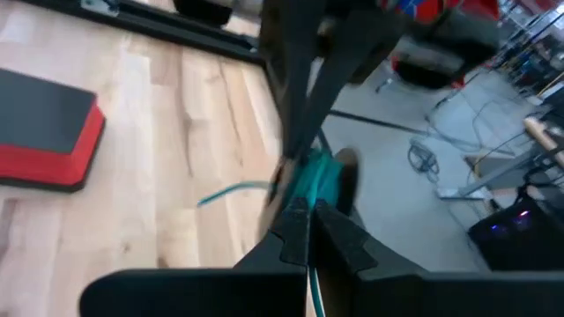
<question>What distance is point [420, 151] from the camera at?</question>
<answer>2570 millimeters.</answer>
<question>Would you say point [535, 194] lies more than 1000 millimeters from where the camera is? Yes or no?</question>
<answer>Yes.</answer>
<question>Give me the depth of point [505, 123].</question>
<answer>4491 millimeters.</answer>
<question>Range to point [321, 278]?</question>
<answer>87 millimeters.</answer>
